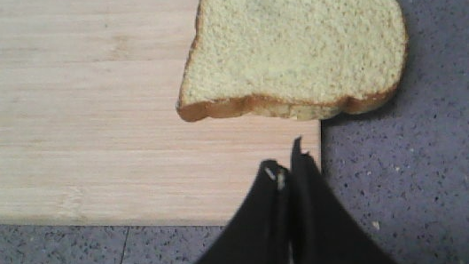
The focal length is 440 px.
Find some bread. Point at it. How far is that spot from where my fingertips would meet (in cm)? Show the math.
Where the fingertips would meet: at (291, 192), depth ≈ 11.7 cm
Bread: at (303, 46), depth ≈ 27.9 cm
Ahead = object depth - fingertip depth = 27.9 - 11.7 = 16.2 cm
Right of the fingertips ≈ 1.2 cm
Down from the fingertips ≈ -4.8 cm
Distance = √(ahead² + right² + down²) = √(16.2² + 1.2² + (-4.8)²) = 16.9 cm
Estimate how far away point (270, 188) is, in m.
0.095
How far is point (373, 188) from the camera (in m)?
0.258
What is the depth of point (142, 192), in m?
0.254
